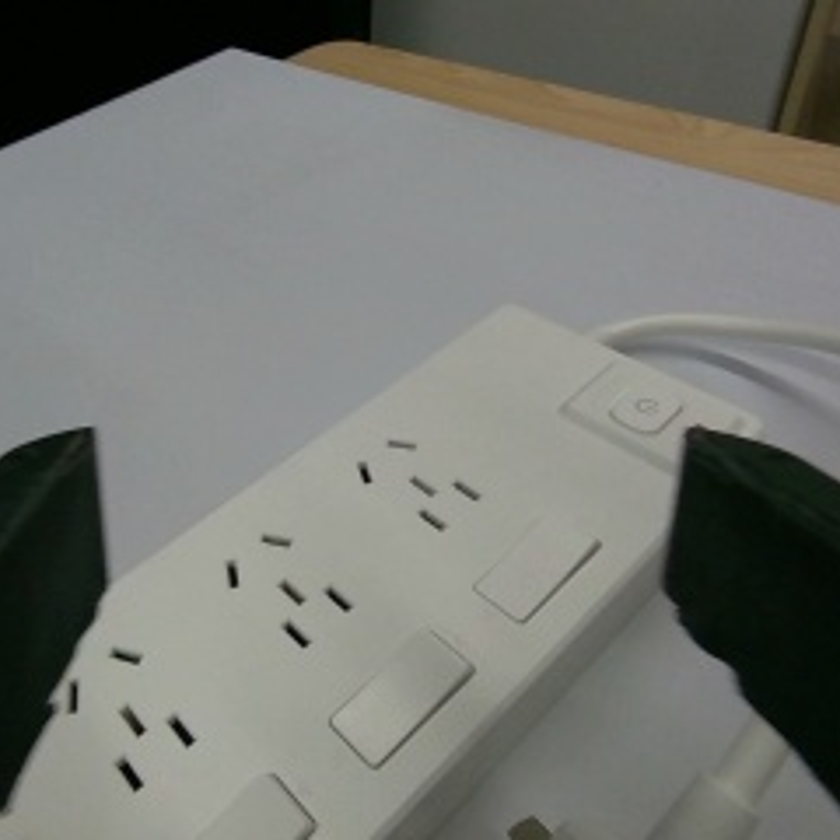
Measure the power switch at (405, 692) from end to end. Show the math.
Actual size ≈ 2.9 cm
Edge pixels: (351, 747), (450, 648)
Apparent size = √((450 - 351)² + (747 - 648)²) = 140 px
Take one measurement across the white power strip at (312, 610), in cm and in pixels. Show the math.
Actual size ≈ 8.6 cm
Edge pixels: (211, 517), (485, 771)
Apparent size = √((485 - 211)² + (771 - 517)²) = 374 px
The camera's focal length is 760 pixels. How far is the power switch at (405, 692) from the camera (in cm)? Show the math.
Distance from the camera = focal length × actual size / apparent size = 760 × 2.9 / 140 = 15.7 cm
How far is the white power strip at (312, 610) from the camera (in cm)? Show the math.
Distance from the camera = focal length × actual size / apparent size = 760 × 8.6 / 374 = 17.5 cm
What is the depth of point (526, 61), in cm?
141.1
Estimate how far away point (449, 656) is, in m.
0.158
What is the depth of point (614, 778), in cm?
16.0
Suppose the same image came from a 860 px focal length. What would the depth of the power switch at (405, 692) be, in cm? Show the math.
Distance from the camera = focal length × actual size / apparent size = 860 × 2.9 / 140 = 17.8 cm
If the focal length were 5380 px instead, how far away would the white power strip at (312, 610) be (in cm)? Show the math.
Distance from the camera = focal length × actual size / apparent size = 5380 × 8.6 / 374 = 123.7 cm
